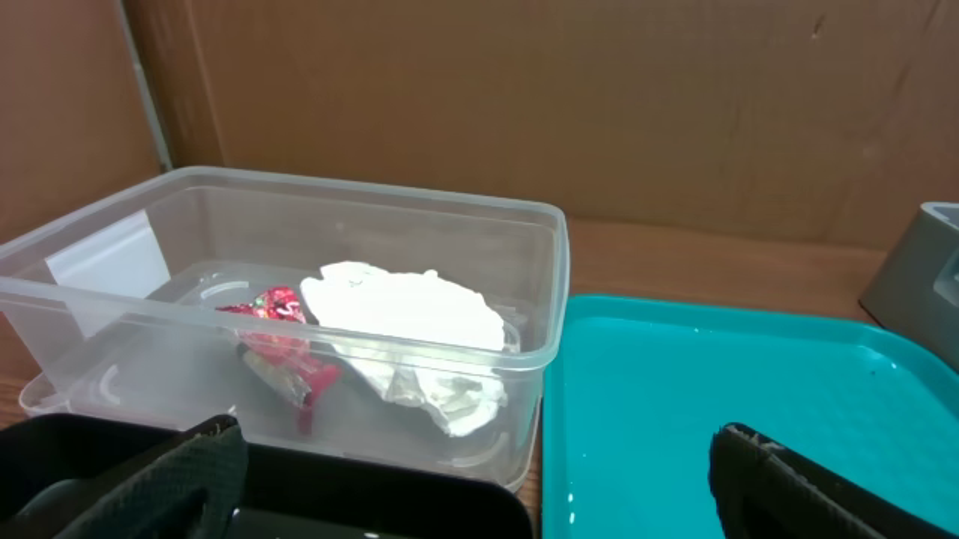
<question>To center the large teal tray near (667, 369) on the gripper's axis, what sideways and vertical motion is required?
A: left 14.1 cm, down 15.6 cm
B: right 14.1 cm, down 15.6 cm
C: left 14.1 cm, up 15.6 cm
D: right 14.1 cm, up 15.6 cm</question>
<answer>B</answer>
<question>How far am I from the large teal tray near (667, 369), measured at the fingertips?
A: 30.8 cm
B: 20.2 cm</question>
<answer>A</answer>
